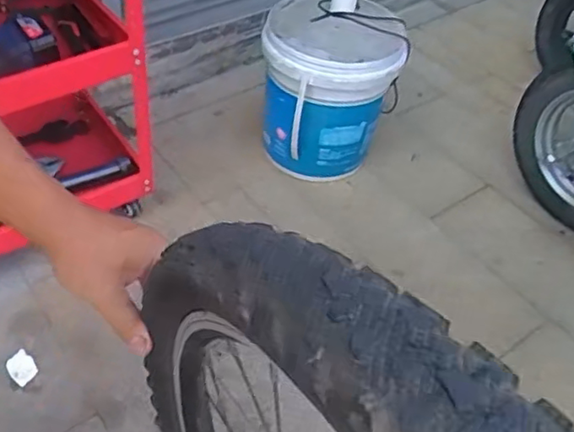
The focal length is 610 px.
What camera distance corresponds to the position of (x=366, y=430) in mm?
164

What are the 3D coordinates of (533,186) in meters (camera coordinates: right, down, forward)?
(0.496, -0.062, 1.291)

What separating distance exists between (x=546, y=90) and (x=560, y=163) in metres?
0.15

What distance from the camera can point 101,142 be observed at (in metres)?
1.24

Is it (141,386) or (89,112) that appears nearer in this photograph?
(141,386)

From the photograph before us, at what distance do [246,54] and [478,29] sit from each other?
68.8 centimetres

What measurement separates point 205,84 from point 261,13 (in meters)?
0.24

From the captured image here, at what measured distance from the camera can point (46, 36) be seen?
0.89 meters

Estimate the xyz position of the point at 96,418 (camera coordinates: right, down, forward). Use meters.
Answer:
(-0.299, 0.317, 0.946)

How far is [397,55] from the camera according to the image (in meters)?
1.14

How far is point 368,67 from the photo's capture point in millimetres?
1111

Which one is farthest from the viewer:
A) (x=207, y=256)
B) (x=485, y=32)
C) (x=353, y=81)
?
(x=485, y=32)

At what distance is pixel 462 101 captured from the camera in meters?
1.56

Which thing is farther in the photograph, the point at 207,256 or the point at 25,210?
the point at 25,210

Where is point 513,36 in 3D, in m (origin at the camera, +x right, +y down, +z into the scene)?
(0.630, -0.503, 1.756)

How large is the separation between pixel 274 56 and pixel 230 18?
0.41m

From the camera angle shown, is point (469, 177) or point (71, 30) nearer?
point (71, 30)

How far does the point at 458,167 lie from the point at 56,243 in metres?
1.12

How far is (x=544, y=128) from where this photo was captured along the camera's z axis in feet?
4.01

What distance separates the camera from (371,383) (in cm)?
17.1

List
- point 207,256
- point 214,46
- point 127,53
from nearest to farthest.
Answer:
point 207,256
point 127,53
point 214,46

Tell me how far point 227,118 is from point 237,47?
0.696 ft

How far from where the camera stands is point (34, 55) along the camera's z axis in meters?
0.88
